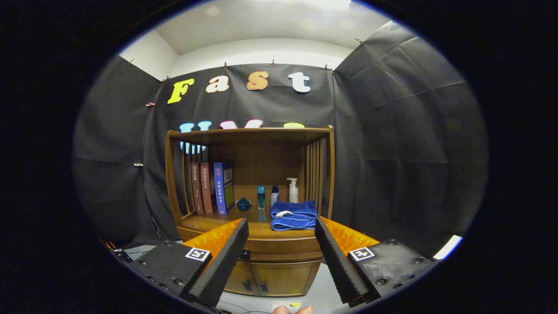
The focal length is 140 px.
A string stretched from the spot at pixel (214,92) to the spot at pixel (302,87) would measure 761 millimeters.
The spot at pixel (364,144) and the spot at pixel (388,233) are 712 millimeters apart.
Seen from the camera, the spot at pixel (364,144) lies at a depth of 866 millimeters.
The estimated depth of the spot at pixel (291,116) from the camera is 1060 millimeters.
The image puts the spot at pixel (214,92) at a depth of 1039 millimeters.
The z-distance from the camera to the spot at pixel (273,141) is 629 millimeters.
